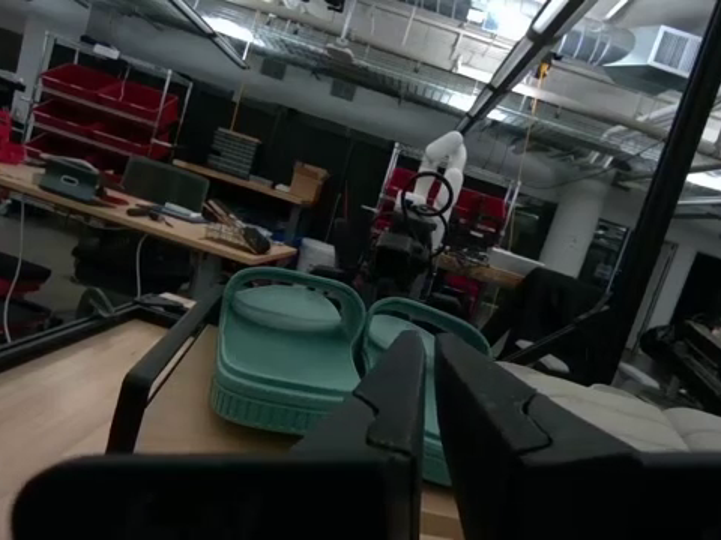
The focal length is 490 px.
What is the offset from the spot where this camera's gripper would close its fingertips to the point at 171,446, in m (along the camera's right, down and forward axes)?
(-0.103, 0.062, 0.121)

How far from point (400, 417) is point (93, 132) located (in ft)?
15.73

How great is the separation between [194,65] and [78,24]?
3.738 feet

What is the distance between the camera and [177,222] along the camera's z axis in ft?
7.31

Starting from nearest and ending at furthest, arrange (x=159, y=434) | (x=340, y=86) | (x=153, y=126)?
(x=159, y=434) < (x=153, y=126) < (x=340, y=86)

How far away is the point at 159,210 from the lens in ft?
7.82

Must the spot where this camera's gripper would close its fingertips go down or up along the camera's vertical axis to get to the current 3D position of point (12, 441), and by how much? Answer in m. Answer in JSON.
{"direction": "down", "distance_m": 0.123}

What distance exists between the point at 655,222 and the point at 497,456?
2.602 ft

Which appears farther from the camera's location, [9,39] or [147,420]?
[9,39]

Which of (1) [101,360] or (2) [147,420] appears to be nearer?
(2) [147,420]

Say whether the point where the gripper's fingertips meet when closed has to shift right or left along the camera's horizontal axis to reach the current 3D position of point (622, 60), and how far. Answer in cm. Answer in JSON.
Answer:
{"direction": "right", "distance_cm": 198.3}

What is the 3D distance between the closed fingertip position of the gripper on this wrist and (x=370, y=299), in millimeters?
492

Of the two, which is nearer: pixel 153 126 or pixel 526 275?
pixel 526 275

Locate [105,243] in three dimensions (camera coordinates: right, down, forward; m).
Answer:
(-1.290, -0.133, 2.526)

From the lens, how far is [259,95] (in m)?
4.92

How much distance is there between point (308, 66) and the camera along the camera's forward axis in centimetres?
492.6

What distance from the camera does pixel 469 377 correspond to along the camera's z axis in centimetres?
8.0

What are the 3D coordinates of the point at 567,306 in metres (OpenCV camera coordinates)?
(1.000, 0.178, 2.299)

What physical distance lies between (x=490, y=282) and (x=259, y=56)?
3.72 meters

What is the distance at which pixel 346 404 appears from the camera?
0.07 metres

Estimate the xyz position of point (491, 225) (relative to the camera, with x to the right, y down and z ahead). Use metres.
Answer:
(1.119, -0.376, 4.085)

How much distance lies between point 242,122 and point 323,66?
0.99 m

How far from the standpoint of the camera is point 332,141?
4.77m

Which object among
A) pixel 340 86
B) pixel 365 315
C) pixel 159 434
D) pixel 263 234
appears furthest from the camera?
pixel 340 86

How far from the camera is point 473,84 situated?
15.213 ft

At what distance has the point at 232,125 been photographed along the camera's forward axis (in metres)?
4.71

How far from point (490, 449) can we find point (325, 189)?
184.98 inches
